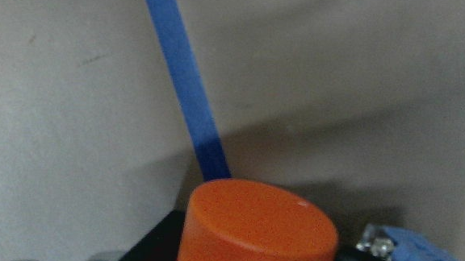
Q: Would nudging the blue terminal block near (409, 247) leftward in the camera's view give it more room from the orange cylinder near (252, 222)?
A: No
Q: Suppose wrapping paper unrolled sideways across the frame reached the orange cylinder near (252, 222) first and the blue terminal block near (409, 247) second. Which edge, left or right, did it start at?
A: Left
